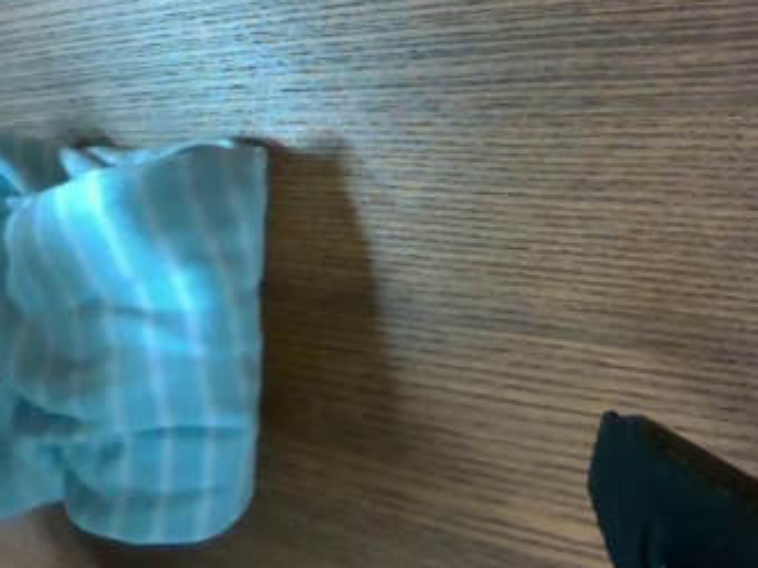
* **the cloth @ [67, 253] side relative to gripper (left/right):** Left
* **jaw tips to the cloth @ [67, 253] forward along the approach axis:** 7.9 cm
